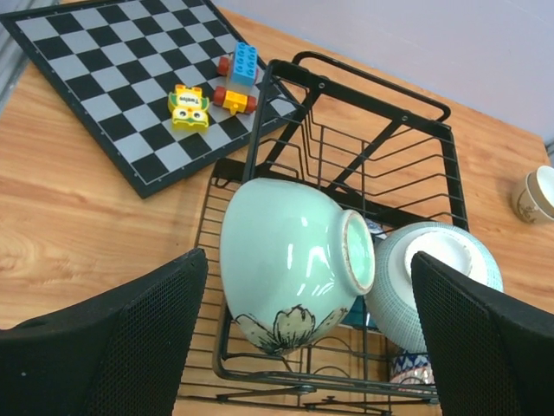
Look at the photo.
How far does the spot at 179,29 lie from the point of view of this shot? A rough figure will do. -> 25 inches
How far does the spot at 99,75 lie from the point of view of this shot? A rough figure will do. -> 21 inches
How far does the spot at 231,61 lie from the point of view of this shot? A rough figure will do. -> 22 inches
